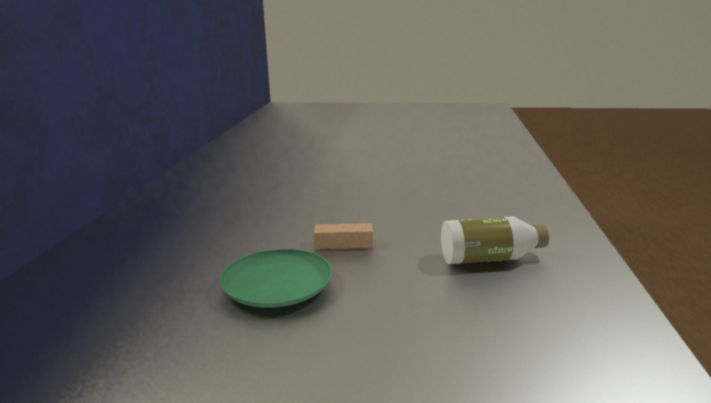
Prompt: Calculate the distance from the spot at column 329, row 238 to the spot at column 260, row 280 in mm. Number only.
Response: 122

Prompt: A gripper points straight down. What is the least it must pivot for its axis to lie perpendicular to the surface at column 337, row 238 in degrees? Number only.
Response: 90

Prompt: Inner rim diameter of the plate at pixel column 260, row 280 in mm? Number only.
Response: 130

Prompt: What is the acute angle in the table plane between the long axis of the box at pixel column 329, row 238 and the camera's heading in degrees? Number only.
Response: 89

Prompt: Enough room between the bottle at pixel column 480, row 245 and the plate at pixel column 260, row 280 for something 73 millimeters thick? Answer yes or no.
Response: Yes.

